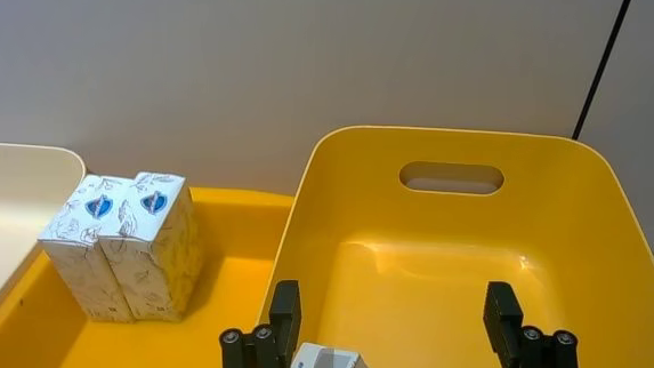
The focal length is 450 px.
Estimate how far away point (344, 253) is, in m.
0.39
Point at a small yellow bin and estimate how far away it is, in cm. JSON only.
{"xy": [393, 262], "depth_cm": 38.8}
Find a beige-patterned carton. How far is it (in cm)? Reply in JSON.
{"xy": [152, 240], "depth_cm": 27.5}
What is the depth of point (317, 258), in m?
0.34
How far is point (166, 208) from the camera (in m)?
0.29
